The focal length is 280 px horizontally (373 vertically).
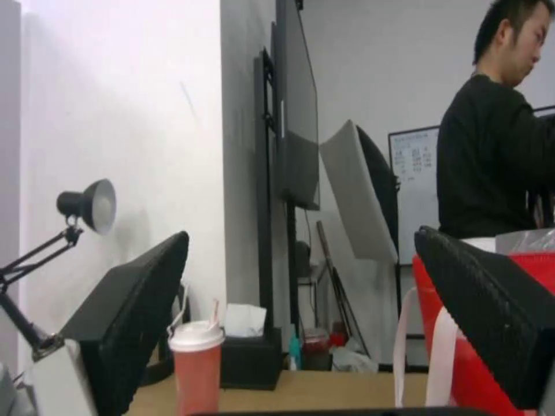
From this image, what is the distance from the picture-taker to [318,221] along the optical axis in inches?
127.66

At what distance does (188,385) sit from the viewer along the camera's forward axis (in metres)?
0.445

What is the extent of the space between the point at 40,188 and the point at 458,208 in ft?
5.262

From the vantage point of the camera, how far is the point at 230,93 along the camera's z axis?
0.980 meters

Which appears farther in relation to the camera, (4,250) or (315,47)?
(315,47)

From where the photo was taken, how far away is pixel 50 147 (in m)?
1.070

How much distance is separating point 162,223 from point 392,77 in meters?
2.877

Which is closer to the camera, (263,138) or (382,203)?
(263,138)

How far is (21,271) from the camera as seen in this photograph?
2.636 ft

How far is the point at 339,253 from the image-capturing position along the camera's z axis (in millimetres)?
3364

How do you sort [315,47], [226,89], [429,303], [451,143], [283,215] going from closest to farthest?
1. [429,303]
2. [226,89]
3. [451,143]
4. [283,215]
5. [315,47]

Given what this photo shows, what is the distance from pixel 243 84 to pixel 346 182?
991mm

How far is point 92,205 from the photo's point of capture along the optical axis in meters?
0.750

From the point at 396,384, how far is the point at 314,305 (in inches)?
62.73

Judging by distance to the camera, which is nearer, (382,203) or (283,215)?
(283,215)

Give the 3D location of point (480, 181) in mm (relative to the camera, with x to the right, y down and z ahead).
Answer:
(724, -80, 1007)

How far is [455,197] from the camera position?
105.9cm

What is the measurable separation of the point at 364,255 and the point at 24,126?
1.995 metres

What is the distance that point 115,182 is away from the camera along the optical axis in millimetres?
998

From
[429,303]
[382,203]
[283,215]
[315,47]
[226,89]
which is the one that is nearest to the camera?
[429,303]

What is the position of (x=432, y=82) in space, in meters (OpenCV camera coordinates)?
(1.610, -1.017, 2.943)

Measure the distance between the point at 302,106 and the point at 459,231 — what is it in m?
0.709

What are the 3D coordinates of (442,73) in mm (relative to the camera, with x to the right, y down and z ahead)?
(1710, -1080, 2926)
